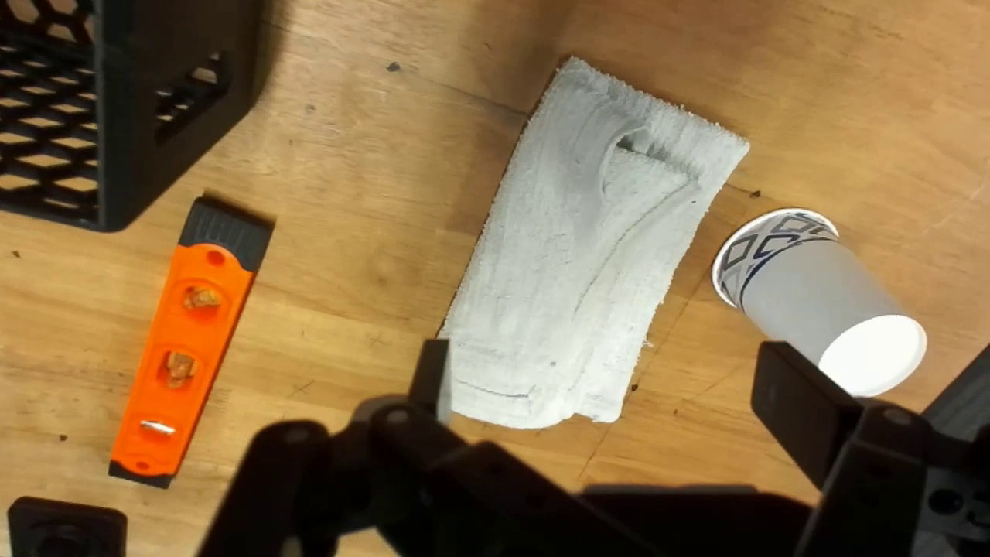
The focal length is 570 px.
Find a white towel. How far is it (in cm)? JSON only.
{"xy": [620, 165], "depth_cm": 27.5}
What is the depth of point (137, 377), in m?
0.348
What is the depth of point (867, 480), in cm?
8.9
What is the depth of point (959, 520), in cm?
11.3
